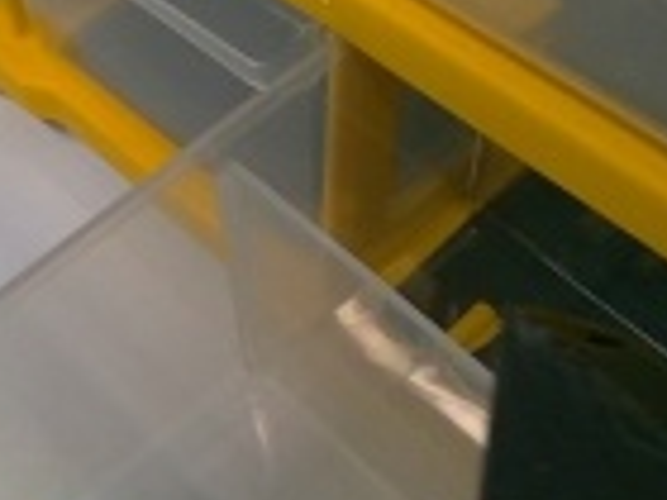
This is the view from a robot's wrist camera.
1. Looking at this photo, would you say the spot at 78,35 is nearer to the camera than the spot at 650,454? (yes/no)
no
2. Which one is more distant from the lens: the spot at 526,230 or the spot at 640,169?
spot at 526,230
3. Would you say the spot at 440,311 sits under 15 cm away from the camera? (yes/no)
no
4. Find out if the spot at 454,288 is farther than 40 cm from the camera
(yes/no)
no
5. How much distance separates the camera from the spot at 440,373? I need it in centimeters. Digits only.
15.9
